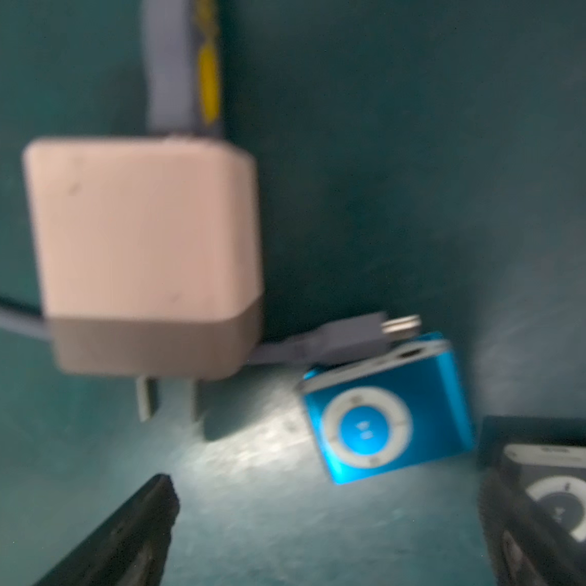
(1) To aim the TCP right at the loose plug at (352, 342), is that up or down in the image?
(A) down
(B) up
Solution: (B)
(2) Sideways, where's the loose plug at (352, 342) compared to the fingertips? Give it in inches.
Solution: Right 0.3 in.
(3) How deep is the loose plug at (352, 342) relative to the fingertips, in the gripper's pointing direction? Give it in inches.
Solution: 0.5 in.
